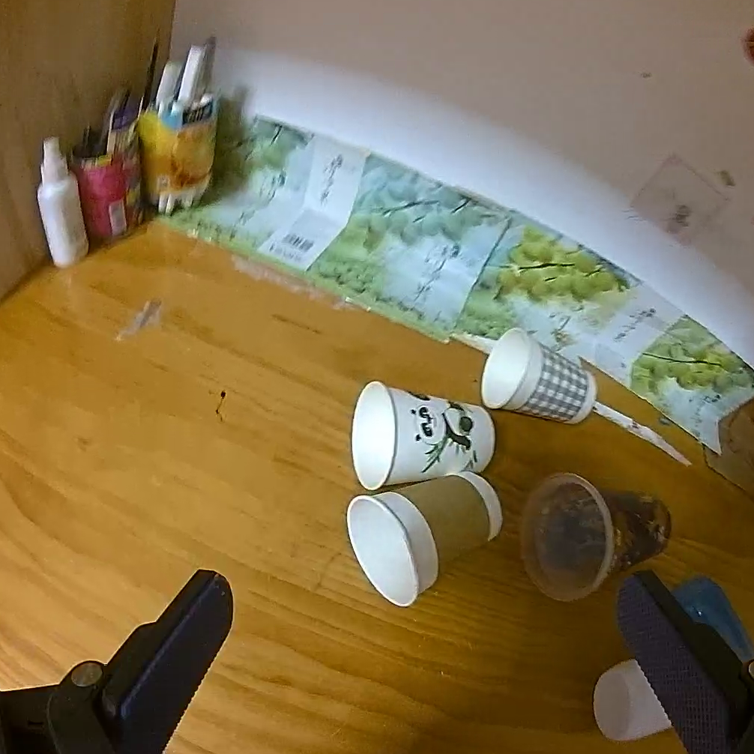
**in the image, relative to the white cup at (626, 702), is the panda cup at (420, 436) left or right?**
Left

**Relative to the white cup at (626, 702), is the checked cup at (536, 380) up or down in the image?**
Up

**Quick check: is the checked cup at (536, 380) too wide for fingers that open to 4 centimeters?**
Yes

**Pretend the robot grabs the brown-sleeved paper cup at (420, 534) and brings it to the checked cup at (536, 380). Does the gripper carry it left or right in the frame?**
Right

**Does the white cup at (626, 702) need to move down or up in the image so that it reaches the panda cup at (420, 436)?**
Up

